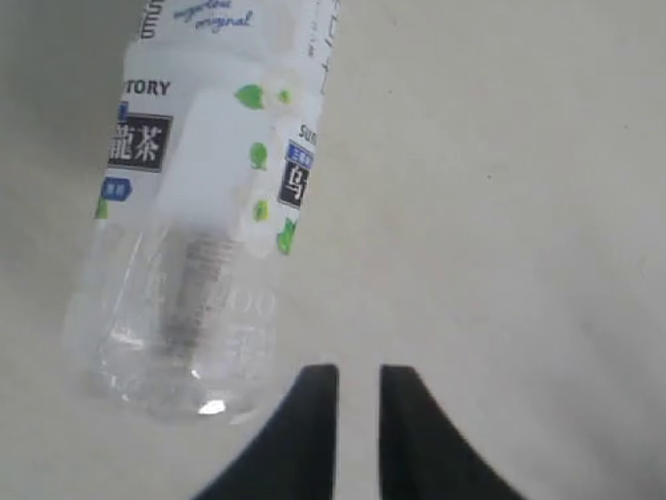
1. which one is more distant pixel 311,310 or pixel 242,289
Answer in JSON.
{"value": "pixel 311,310"}
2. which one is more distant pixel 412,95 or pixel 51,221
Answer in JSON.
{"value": "pixel 412,95"}
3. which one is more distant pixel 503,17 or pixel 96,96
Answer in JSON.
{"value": "pixel 503,17"}
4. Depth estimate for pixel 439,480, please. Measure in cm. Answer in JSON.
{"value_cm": 7.9}
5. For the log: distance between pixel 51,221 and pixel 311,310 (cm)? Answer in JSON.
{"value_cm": 10.2}
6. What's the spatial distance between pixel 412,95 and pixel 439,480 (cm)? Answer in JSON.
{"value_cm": 22.6}
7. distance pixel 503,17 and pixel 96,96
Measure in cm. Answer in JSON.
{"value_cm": 18.2}
